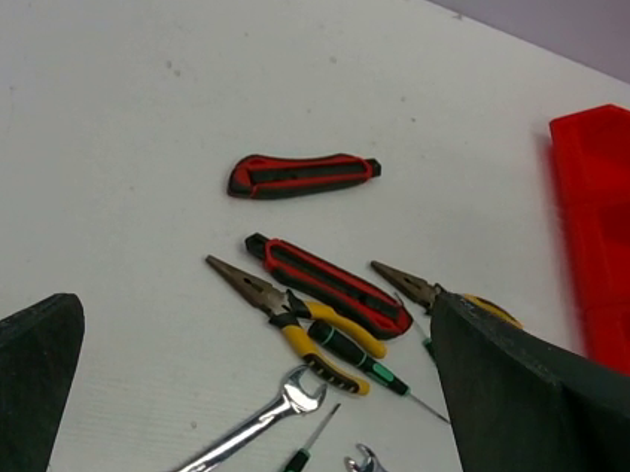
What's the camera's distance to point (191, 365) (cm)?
about 42 cm
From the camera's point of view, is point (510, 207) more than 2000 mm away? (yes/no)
no
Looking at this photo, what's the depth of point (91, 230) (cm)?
about 42 cm
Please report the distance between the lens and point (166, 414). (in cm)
about 39 cm
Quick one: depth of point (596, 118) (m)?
about 0.69 m
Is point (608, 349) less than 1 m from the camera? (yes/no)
yes
